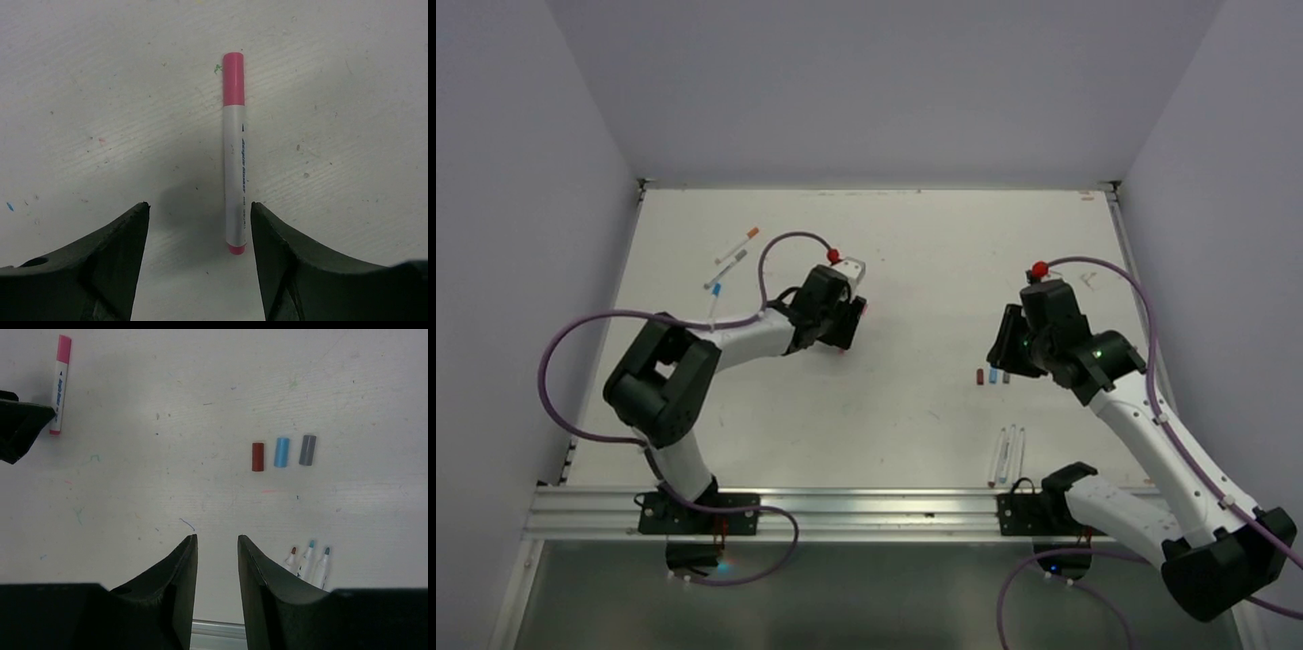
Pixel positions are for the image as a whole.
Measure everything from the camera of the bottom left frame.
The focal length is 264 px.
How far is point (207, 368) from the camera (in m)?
0.282
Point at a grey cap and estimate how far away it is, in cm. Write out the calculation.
Location: (308, 450)
Edge pixels: (305, 465), (310, 434)
Span in the image = sqrt((310 - 305)^2 + (465 - 434)^2) = 31 px
Actual span: about 3.1 cm
Distance from the camera = focal length * actual span / span in the image = 264 * 3.1 / 31 = 26.4 cm
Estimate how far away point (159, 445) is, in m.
0.316
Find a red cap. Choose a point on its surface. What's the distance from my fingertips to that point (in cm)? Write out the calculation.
Where the fingertips would meet: pixel (216, 525), depth: about 14.9 cm
Red cap: pixel (258, 455), depth: about 27.9 cm
Forward = object depth - fingertip depth = 27.9 - 14.9 = 13.0 cm
Right of the fingertips: about 4.3 cm
Down from the fingertips: about -5.8 cm
Total distance = sqrt(forward^2 + right^2 + down^2) = sqrt(13.0^2 + 4.3^2 + (-5.8)^2) = 14.9 cm
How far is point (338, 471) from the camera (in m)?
0.268
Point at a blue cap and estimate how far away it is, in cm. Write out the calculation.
Location: (282, 452)
Edge pixels: (280, 467), (283, 437)
Span in the image = sqrt((283 - 280)^2 + (467 - 437)^2) = 30 px
Actual span: about 3.1 cm
Distance from the camera = focal length * actual span / span in the image = 264 * 3.1 / 30 = 27.3 cm
